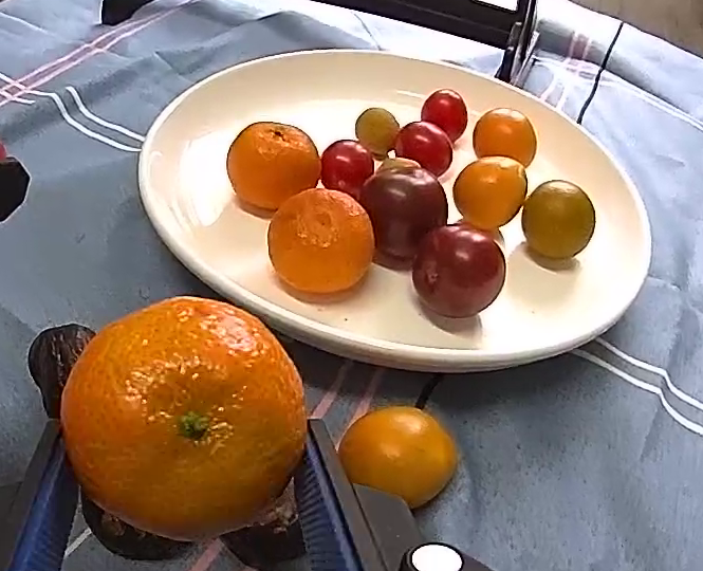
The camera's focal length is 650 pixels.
### depth of the point at (69, 39) relative to the mandarin near (182, 418), how much more
Use mm.
371 millimeters, approximately.

### How far from the camera would you say the point at (298, 463) is? Use mm.
Looks like 112 millimeters.

### The point at (5, 389) is it farther from camera than the point at (289, 467)? Return a boolean.
true

### the depth at the point at (358, 424)? Use mm.
Somewhere near 211 millimeters.

### Please report the distance between the lens and the point at (180, 553). Use mm.
About 194 millimeters from the camera.

### Please report the distance between the lens and the point at (394, 468). Use mm.
199 millimeters, roughly.

### The mandarin near (182, 418) and the point at (69, 39): distance? Use mm.
roughly 475 millimeters

### Not the pixel distance, the real one: how far is the point at (298, 463) from the point at (289, 467)? Use mm.
Around 4 millimeters.

